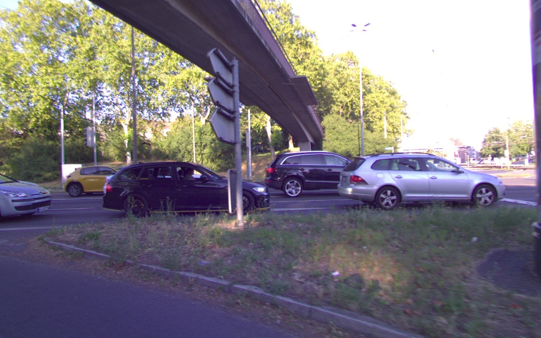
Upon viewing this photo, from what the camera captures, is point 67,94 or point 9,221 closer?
point 9,221

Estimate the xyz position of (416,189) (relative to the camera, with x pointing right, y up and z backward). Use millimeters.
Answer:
(3812, -510, -9162)

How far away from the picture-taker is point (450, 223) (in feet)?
20.5

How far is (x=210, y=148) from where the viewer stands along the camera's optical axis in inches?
1762

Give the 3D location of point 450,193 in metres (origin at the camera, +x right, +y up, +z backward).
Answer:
(4.70, -0.62, -9.17)

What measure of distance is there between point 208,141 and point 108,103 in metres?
17.2

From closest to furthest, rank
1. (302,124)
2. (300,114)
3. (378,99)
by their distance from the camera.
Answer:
(300,114), (302,124), (378,99)

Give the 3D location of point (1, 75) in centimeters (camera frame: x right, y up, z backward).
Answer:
(-3058, 1029, -3893)

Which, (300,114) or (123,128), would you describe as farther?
(123,128)

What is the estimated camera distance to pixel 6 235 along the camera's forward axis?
713 cm

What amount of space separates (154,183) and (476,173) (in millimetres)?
8466

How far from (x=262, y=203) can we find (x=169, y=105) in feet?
149

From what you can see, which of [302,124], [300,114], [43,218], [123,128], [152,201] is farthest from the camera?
[123,128]

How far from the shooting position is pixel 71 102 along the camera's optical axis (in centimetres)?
4884

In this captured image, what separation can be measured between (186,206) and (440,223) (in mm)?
5844

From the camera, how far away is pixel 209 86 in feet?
17.0

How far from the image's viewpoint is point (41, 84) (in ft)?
127

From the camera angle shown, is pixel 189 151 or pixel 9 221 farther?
pixel 189 151

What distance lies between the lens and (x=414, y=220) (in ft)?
22.5

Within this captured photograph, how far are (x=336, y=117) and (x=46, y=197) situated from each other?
45.8 metres

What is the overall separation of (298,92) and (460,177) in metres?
16.8

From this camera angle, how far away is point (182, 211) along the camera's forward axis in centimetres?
888

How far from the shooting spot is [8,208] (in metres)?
8.66
